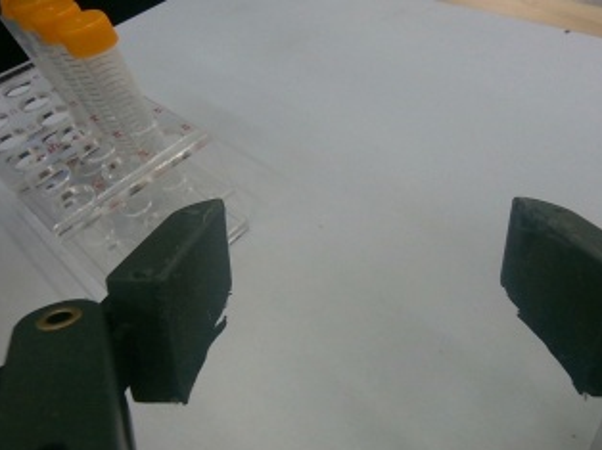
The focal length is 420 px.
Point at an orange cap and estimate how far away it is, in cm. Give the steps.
Location: (87, 33)
Opposite edges: (64, 45), (110, 22)
Span in pixels = sqrt((110 - 64)**2 + (45 - 22)**2) = 51 px
True span ~ 2.0 cm
Depth = focal length * true span / span in pixels = 420 * 2.0 / 51 = 16.5 cm
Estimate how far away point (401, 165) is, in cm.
27.1
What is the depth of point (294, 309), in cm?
21.4
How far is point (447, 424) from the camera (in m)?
0.173
